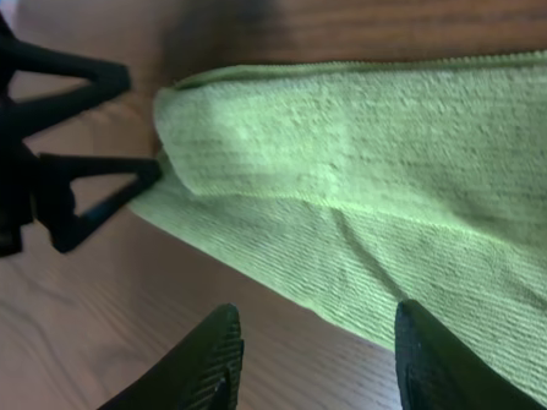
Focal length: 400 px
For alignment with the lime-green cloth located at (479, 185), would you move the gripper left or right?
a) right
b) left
a) right
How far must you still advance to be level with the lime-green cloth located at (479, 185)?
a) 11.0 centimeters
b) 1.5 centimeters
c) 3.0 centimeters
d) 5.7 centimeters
d) 5.7 centimeters
